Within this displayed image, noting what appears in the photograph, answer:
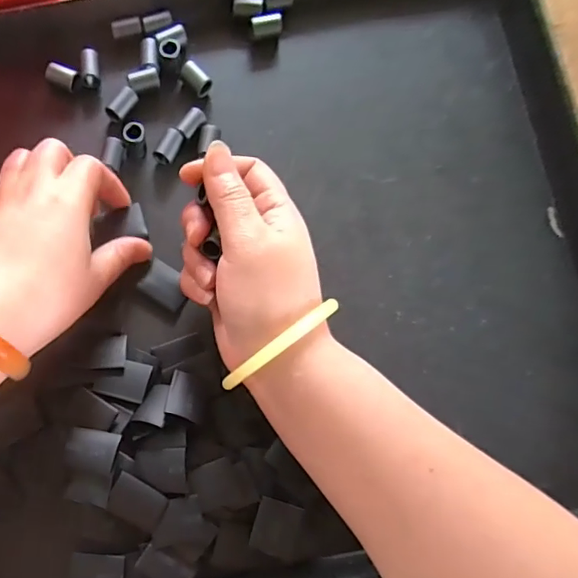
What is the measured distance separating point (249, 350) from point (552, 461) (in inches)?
8.52

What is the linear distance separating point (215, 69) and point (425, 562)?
32.7 centimetres

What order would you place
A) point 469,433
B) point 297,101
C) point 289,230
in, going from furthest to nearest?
point 297,101
point 469,433
point 289,230

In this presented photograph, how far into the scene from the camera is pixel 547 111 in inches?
15.09

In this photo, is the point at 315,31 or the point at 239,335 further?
the point at 315,31

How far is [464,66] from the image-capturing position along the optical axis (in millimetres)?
397

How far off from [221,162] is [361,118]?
137 mm

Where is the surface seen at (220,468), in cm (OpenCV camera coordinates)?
(-4.2, 10.7, 28.5)

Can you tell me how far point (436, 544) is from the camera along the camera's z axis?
231mm

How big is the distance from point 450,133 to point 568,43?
0.11 meters

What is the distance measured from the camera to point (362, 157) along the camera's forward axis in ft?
1.19

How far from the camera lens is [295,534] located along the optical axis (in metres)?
0.29

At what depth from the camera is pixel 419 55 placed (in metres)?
0.39

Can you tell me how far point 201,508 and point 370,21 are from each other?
13.35 inches

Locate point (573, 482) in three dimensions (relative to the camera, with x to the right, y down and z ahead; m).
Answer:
(0.165, 0.121, 0.339)

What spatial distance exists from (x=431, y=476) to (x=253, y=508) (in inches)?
4.21

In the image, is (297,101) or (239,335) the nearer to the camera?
(239,335)

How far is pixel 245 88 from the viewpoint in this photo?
0.37m

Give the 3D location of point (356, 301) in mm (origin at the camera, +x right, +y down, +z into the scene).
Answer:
(38, 11, 340)

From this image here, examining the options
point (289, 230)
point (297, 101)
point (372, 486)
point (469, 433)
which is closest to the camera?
point (372, 486)

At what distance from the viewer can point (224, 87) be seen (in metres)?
0.37

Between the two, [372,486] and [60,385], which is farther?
[60,385]

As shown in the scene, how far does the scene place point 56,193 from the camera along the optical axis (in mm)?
255
